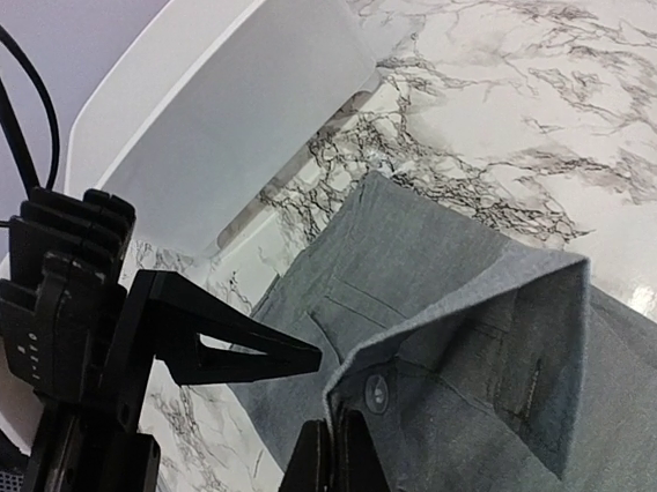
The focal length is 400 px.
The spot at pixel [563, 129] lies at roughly 26.9 cm from the camera.
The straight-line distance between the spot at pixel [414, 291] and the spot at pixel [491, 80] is 20.6 cm.
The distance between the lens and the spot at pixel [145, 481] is 13.2 cm.
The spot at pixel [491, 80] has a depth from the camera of 32.2 cm.
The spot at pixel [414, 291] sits 29.1 cm from the camera.
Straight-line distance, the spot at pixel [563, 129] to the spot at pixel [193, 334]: 29.7 cm.
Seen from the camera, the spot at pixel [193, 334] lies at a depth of 16.5 cm.
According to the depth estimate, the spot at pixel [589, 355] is 20.8 cm from the camera.
